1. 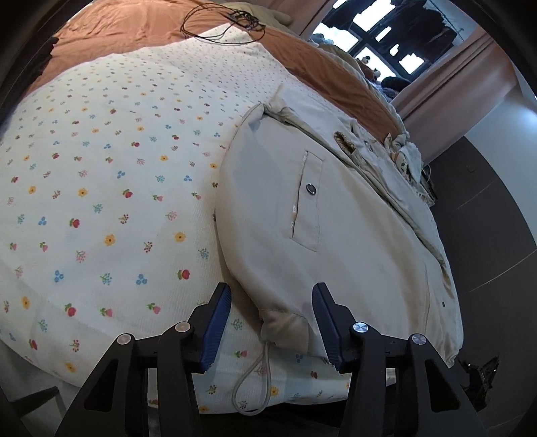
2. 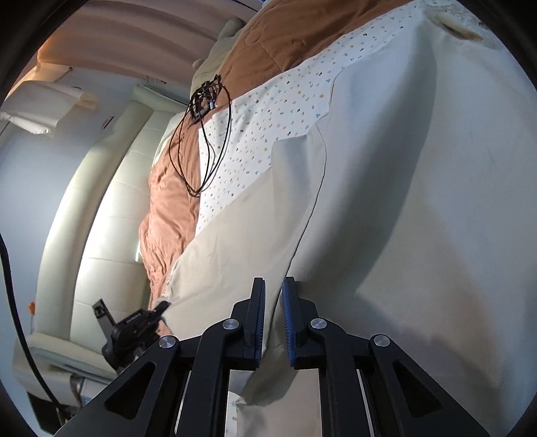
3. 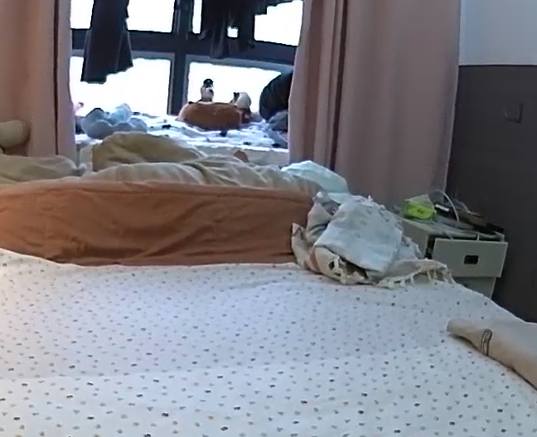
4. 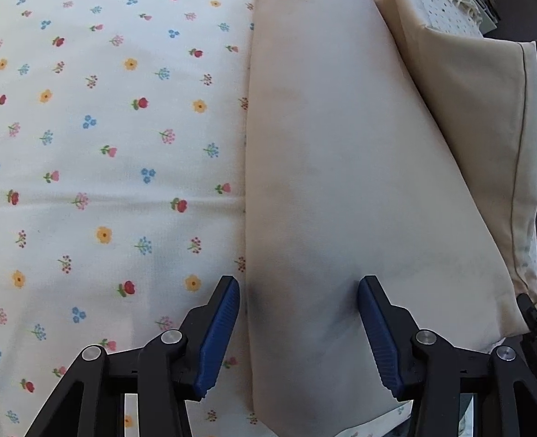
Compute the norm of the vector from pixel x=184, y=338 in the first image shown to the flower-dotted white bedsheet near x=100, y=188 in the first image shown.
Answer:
Roughly 11.4 cm
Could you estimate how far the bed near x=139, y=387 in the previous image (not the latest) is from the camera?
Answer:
Roughly 57.5 cm
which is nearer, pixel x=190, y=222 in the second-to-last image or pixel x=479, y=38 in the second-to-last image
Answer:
Pixel x=190, y=222 in the second-to-last image
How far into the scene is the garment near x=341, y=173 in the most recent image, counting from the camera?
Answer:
Roughly 12.4 cm
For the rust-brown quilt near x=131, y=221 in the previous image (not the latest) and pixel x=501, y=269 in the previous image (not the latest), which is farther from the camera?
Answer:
Pixel x=501, y=269 in the previous image (not the latest)
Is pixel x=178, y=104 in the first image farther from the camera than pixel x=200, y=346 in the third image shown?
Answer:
No
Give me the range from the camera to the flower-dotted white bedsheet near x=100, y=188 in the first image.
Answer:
Roughly 10.4 cm
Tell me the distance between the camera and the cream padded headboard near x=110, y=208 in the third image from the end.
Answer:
Roughly 78.7 cm
